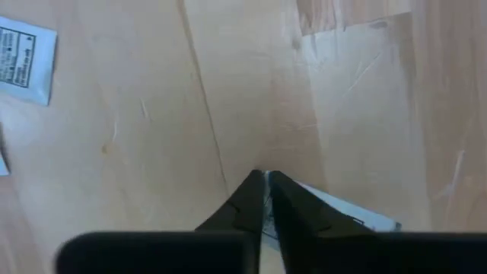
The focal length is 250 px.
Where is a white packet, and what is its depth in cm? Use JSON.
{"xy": [27, 41], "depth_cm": 7.8}
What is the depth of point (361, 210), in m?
0.091
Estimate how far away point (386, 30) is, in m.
0.079
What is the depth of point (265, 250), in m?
0.098
